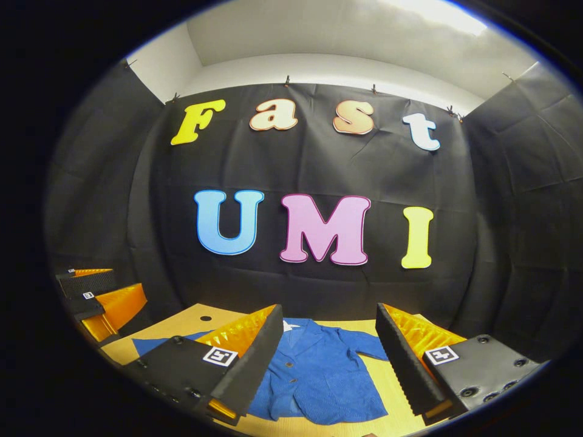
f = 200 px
[request] How far do you reckon the tabletop located at [181, 322] is from point [464, 121]? I need it in centimetres.
[reply] approximately 203.6 cm
[request] How far does the camera sit from the tabletop located at [181, 322]? I need it in centimetres.
[reply] approximately 59.2 cm
[request] What's the z-distance of point [287, 199] from the camera? I need it in centimetres.
[reply] approximately 79.3 cm
[request] Depth of point [186, 298] from the viewer? I need it in centimetres.
[reply] approximately 80.2 cm
[request] How far is point [266, 287] from where the picture was taken? I need it in centimetres.
[reply] approximately 77.1 cm
[request] Measure how far point [186, 298] and point [287, 199] are from each other. I need it in centimetres.
[reply] approximately 74.6 cm
